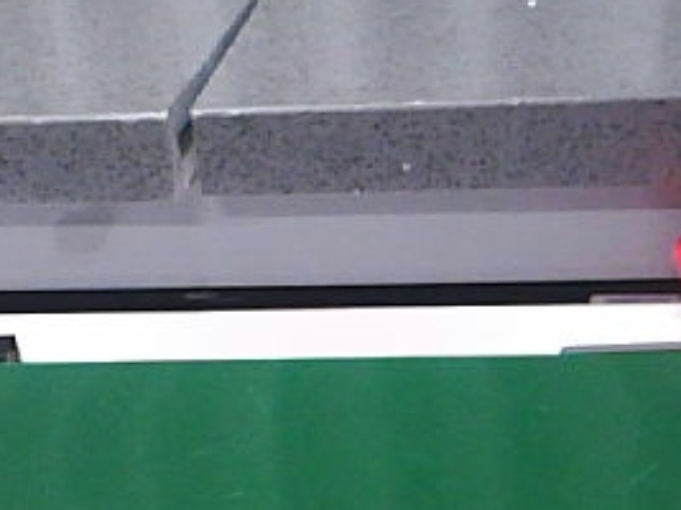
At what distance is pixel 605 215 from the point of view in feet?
1.786

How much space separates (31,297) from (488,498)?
1.101 ft

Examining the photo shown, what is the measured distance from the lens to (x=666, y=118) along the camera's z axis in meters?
0.512

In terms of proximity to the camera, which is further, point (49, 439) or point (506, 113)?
point (506, 113)

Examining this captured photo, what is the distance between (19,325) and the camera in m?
0.572

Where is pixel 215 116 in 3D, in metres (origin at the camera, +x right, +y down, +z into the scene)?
(-0.052, -0.058, 0.529)

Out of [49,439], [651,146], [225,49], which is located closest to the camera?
[49,439]

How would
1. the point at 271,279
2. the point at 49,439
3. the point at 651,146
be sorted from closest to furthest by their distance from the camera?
the point at 49,439 < the point at 651,146 < the point at 271,279

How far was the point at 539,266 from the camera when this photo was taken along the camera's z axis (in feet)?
1.840

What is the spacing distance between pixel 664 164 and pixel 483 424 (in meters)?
0.218

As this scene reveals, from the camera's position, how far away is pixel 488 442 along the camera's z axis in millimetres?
333

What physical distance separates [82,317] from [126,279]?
0.027 m

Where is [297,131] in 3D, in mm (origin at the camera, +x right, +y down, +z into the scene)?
(-18, -51, 528)

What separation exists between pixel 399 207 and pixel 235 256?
7.9cm

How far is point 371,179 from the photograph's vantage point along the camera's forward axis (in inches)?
21.04

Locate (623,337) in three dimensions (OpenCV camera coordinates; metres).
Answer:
(0.118, 0.035, 0.529)

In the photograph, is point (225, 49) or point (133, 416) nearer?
point (133, 416)

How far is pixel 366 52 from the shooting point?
59.8 centimetres

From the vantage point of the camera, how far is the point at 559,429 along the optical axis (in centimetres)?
33.8

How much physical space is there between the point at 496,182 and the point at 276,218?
0.321 ft

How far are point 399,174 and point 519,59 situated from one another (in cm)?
8.3

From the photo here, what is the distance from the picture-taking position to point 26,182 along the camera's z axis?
0.545m

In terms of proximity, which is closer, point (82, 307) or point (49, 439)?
point (49, 439)
